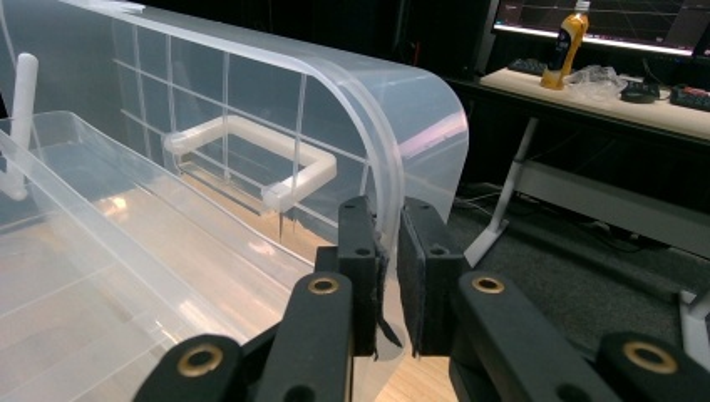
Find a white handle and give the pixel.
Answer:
[267,138]

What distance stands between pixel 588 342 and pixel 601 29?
1035mm

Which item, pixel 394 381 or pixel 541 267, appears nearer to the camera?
pixel 394 381

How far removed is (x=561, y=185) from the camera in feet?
4.687

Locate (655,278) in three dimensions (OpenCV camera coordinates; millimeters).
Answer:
(1265, 328, 1517)

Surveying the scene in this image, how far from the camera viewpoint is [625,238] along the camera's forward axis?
5.599 feet

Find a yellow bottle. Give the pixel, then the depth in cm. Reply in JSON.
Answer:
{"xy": [571, 41], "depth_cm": 98.9}

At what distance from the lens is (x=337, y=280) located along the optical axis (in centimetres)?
7.3

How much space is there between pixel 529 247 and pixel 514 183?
0.325 m

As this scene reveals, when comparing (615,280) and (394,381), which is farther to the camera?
(615,280)

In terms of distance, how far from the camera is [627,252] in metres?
1.656

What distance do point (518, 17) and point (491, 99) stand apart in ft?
1.922

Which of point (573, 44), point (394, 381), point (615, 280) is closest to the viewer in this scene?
point (394, 381)

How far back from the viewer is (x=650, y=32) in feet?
3.668

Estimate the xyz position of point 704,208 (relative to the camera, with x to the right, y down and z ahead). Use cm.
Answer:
(124.9, 2.7, 129.2)

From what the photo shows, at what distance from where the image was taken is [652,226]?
131.6cm

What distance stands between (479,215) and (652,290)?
28.84 inches

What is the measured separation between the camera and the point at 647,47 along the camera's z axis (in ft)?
3.691

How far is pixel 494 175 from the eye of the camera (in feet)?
6.362
